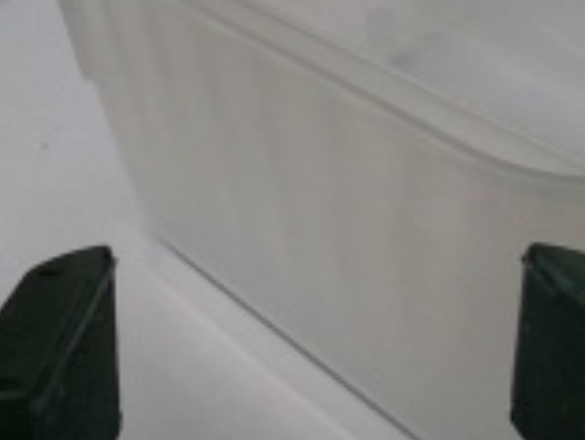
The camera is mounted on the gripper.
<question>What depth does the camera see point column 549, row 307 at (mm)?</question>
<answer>88</answer>
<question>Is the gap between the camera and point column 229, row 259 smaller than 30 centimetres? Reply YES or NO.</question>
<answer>YES</answer>
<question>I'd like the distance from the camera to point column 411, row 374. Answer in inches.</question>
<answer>6.1</answer>
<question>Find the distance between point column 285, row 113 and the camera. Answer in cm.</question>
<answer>12.9</answer>
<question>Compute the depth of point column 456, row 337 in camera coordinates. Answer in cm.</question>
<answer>13.4</answer>
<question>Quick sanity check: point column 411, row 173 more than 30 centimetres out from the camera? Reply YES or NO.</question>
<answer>NO</answer>
